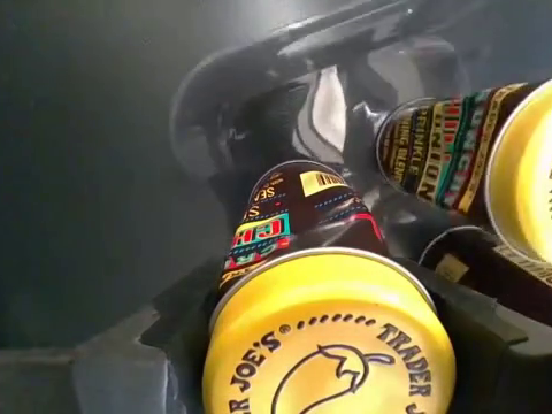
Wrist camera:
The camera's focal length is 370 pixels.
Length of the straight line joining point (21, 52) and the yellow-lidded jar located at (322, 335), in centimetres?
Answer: 20.9 centimetres
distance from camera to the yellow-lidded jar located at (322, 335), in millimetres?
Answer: 62 millimetres
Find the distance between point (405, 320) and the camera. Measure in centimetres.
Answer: 6.2 centimetres
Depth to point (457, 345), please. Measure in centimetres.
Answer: 7.3 centimetres
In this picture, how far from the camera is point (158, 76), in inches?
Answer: 7.5 inches
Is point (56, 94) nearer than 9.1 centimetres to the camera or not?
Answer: no
